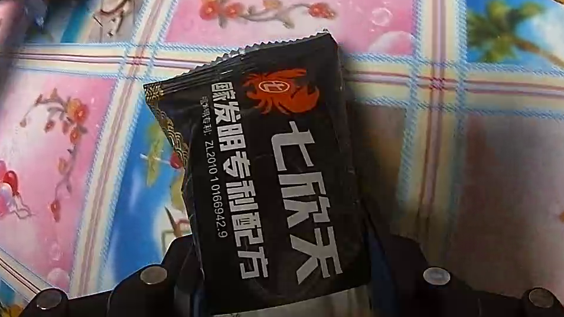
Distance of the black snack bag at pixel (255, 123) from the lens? Maybe 10.8 cm.
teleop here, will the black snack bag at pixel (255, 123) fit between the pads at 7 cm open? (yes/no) yes
